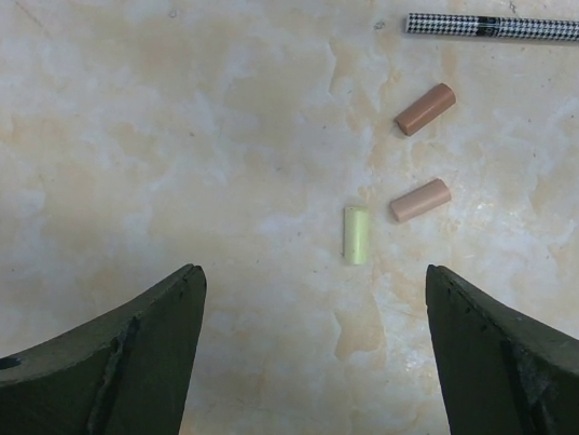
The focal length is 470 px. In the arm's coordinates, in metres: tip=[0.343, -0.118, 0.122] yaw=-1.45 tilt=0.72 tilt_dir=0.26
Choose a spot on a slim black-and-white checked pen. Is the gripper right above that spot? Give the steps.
Slim black-and-white checked pen: at (425, 24)
Spot straight below the gripper: (337, 222)
Gap right in the image ≈ 0.044 m
Gap up in the image ≈ 0.102 m
Image right, in the arm's axes = (cos(yaw), sin(yaw)) = (cos(-1.45), sin(-1.45)) = (0.121, -0.993)
Image up, in the arm's axes = (-sin(yaw), cos(yaw)) = (0.993, 0.121)
Move = gap right * image right + gap up * image up = 0.044 * (0.121, -0.993) + 0.102 * (0.993, 0.121) = (0.107, -0.031) m
New position = tip + move = (0.343, -0.118) + (0.107, -0.031) = (0.450, -0.149) m
Length of the move = sqrt(0.107^2 + (-0.031)^2) = 0.111 m
Lined up (within 0.02 m)? 0.111 >= 0.02, so no
